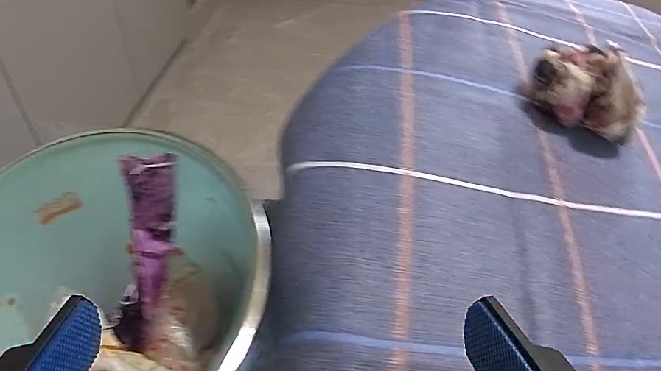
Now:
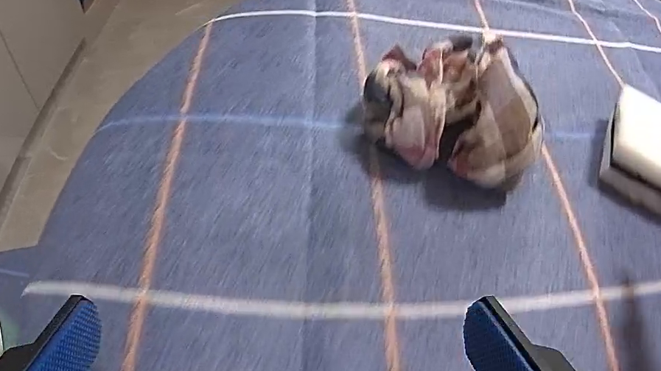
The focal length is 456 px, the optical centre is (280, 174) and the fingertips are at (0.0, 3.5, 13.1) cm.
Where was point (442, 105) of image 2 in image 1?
[586, 82]
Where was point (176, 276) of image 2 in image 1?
[427, 163]
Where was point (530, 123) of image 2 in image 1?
[639, 101]
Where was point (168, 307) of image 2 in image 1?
[427, 179]
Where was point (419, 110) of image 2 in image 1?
[574, 82]
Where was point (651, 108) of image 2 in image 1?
out of view
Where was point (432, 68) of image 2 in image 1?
[575, 61]
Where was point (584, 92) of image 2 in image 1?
out of view
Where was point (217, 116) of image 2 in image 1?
[430, 73]
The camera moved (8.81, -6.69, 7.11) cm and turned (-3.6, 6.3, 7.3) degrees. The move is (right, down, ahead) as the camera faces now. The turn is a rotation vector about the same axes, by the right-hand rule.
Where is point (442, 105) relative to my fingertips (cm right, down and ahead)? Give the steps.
In image 1: (586, 82)
Lens distortion: too large to triangulate
Depth by eye: about 17.8 cm
Right of the camera: about 6.7 cm
Down from the camera: about -2.9 cm
Offset = (right, down, depth) - fingertips = (6.7, -2.9, 17.8) - (0.0, 3.5, 13.1) = (6.7, -6.4, 4.7) cm
Would closing now pinch that exact spot? no
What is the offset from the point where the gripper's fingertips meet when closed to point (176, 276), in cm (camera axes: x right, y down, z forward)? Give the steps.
In image 1: (427, 163)
Lens distortion: small
Without the rotation = (427, 163) rotated by (3.6, -6.3, -7.3) degrees = (370, 120)
Shift in x = 370 - 176 = 194 px
Pixels from centre = 370 - 280 = 90 px
Depth = (focal length * move right - pixels from centre * move ahead) / shift = (456 * 8.81 - 90 * 7.11) / 194 = (4017.36 - 639.9) / 194 = 3377.46 / 194 = 17.4 cm
Right of the camera: about -4.1 cm
Down from the camera: about 4.0 cm
Offset = (right, down, depth) - fingertips = (-4.1, 4.0, 17.4) - (0.0, 3.5, 13.1) = (-4.1, 0.5, 4.3) cm
Would closing now pinch that exact spot? no
